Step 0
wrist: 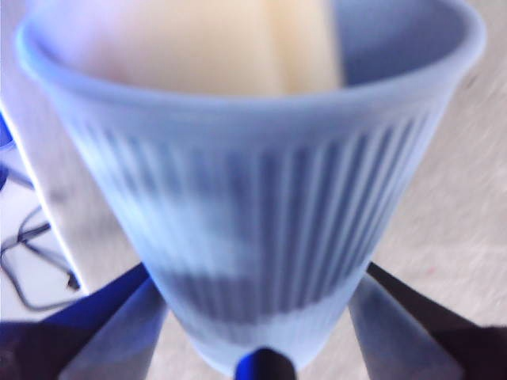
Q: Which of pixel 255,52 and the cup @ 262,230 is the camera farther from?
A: Pixel 255,52
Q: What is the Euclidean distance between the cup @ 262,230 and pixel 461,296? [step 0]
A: 37.5 centimetres
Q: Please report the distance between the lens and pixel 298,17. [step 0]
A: 12.4 centimetres
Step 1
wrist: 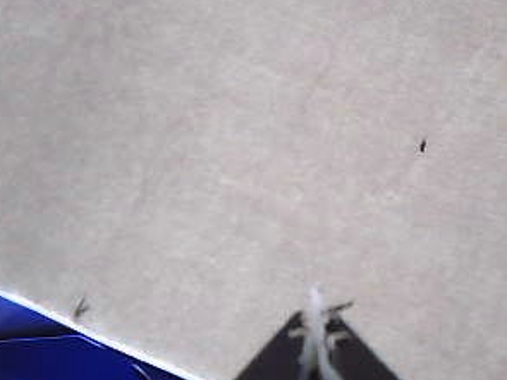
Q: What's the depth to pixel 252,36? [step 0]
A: 13.3 centimetres
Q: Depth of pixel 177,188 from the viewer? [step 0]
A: 6.1 centimetres
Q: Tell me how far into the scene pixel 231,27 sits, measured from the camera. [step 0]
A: 13.4 centimetres
